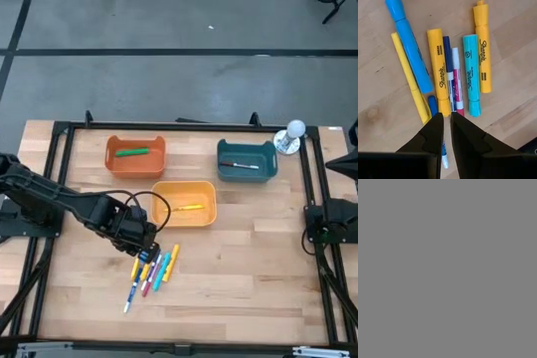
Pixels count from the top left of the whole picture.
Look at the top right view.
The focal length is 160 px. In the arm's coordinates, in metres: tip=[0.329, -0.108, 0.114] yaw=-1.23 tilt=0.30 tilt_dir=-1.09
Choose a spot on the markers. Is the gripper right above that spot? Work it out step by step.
Markers: at (451, 70)
Where the gripper would land: (409, 80)
Error right in the picture ≈ 0.057 m
Error up in the picture ≈ 0.013 m
Picture right, in the arm's axes = (cos(yaw), sin(yaw)) = (cos(-1.23), sin(-1.23)) = (0.334, -0.942)
Picture up, in the arm's axes = (-sin(yaw), cos(yaw)) = (0.942, 0.334)
Move = error right × picture right + error up × picture up = 0.057 × (0.334, -0.942) + 0.013 × (0.942, 0.334) = (0.031, -0.049) m
Goal = tip + move = (0.329, -0.108) + (0.031, -0.049) = (0.360, -0.157) m
Distance to move = √(0.031² + (-0.049)²) = 0.058 m
Lined up (within 0.02 m)? 0.058 ≥ 0.02, so no
